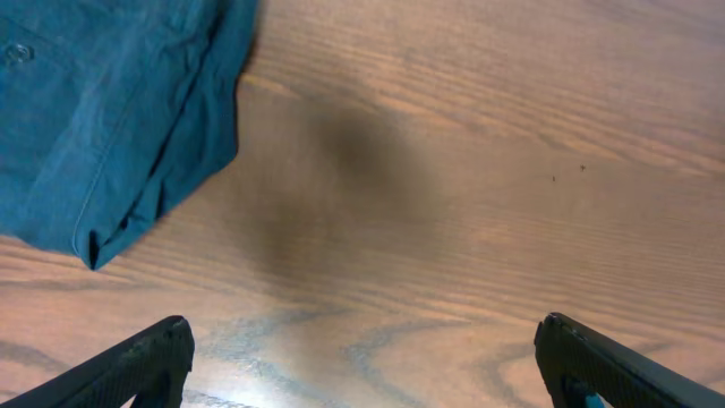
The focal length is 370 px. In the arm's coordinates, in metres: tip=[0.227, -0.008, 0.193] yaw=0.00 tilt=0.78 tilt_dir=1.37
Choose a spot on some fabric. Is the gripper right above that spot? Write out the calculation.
Fabric: at (121, 67)
Going straight down, the gripper lands at: (314, 323)
Gap right in the picture ≈ -0.146 m
Gap up in the picture ≈ 0.171 m
Picture right, in the arm's axes = (cos(yaw), sin(yaw)) = (cos(0.00), sin(0.00)) = (1.000, 0.000)
Picture up, in the arm's axes = (-sin(yaw), cos(yaw)) = (0.000, 1.000)
Move = gap right × picture right + gap up × picture up = -0.146 × (1.000, 0.000) + 0.171 × (0.000, 1.000) = (-0.146, 0.171) m
Target = tip + move = (0.227, -0.008) + (-0.146, 0.171) = (0.081, 0.163) m
Distance to move = √((-0.146)² + 0.171²) = 0.225 m
Lined up (within 0.02 m)? 0.225 ≥ 0.02, so no
